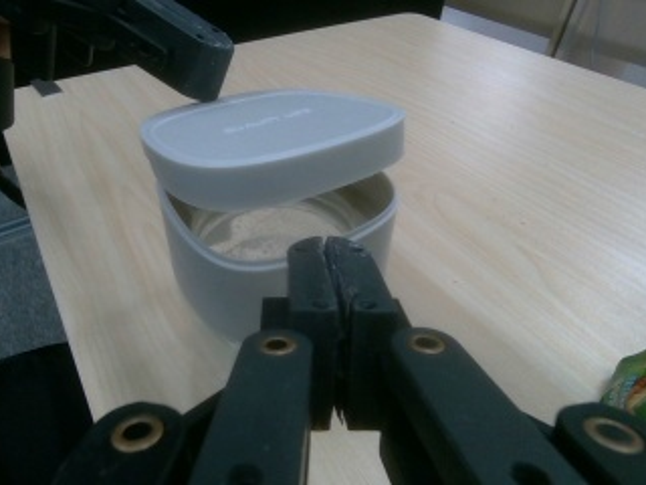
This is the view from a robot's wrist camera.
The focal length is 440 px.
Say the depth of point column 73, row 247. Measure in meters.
0.267 meters
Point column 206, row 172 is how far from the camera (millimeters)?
135 millimeters
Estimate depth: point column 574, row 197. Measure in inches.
13.5 inches
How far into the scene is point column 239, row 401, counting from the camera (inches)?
2.2 inches
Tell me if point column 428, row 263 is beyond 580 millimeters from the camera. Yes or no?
no
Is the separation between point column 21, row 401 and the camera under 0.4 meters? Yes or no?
yes
